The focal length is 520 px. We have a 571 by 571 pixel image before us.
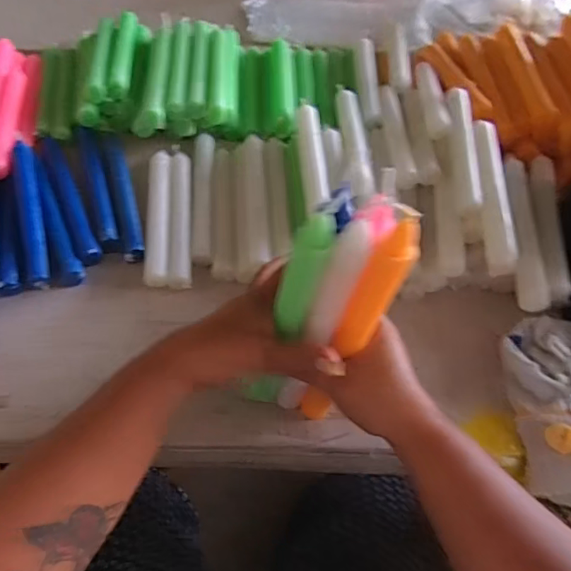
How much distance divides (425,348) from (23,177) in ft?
1.46

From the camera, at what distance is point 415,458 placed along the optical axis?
364 millimetres

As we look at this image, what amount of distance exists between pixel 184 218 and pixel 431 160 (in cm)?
26.3

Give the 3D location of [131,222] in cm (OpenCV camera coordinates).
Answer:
(-16.1, -6.3, 53.2)

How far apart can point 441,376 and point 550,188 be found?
0.26 m

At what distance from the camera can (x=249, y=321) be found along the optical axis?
357 millimetres

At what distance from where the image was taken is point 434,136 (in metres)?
0.62

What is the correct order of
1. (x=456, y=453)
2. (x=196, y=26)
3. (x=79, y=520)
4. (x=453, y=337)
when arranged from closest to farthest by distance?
(x=79, y=520), (x=456, y=453), (x=453, y=337), (x=196, y=26)

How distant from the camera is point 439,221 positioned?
55.0cm

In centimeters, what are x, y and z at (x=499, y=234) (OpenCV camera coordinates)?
(18.6, -4.0, 51.1)

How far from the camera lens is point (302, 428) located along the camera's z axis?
1.438 feet

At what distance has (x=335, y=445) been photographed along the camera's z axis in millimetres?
439

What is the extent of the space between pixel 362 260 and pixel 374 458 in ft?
0.67

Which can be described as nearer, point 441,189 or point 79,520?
point 79,520

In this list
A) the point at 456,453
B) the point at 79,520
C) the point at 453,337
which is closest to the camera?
the point at 79,520

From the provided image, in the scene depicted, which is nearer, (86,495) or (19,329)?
(86,495)

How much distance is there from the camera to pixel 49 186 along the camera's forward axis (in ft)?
1.82

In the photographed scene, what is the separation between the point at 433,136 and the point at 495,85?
15.3 cm

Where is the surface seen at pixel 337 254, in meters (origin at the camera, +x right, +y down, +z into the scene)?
(0.028, -0.016, 0.319)

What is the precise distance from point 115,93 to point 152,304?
0.28 m

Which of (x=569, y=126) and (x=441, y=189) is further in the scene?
(x=569, y=126)

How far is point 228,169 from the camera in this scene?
61.1cm

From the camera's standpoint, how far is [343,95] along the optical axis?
690 millimetres
